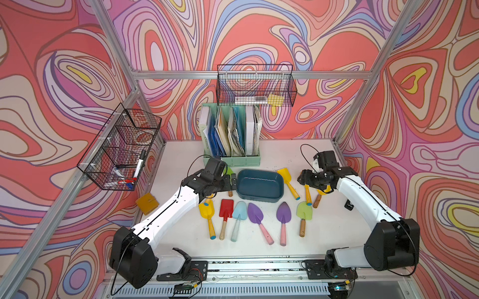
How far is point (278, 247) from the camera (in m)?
0.81
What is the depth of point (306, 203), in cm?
92.7
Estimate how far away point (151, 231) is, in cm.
43.1
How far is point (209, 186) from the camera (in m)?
0.58
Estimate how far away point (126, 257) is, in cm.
43.2
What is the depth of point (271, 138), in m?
1.27
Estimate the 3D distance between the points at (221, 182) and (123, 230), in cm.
33.7
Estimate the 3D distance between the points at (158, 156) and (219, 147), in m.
0.48
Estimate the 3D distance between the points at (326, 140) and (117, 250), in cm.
123.8
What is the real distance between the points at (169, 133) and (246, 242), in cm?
84.1
